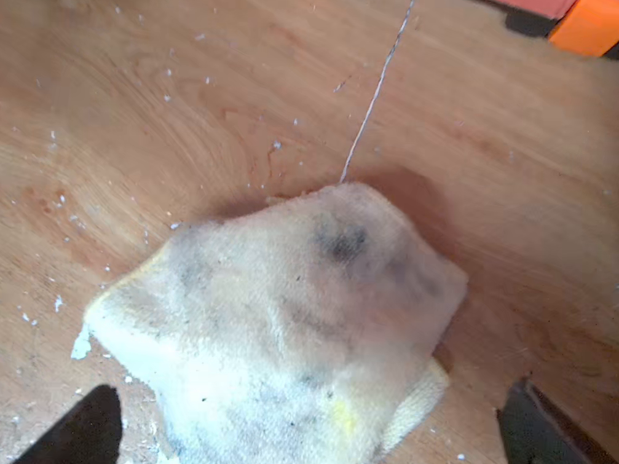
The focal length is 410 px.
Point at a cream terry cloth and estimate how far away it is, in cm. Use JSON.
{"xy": [279, 322], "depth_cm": 19.0}
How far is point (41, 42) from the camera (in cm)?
28.6
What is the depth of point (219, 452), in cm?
18.8
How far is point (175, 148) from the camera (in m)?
0.261
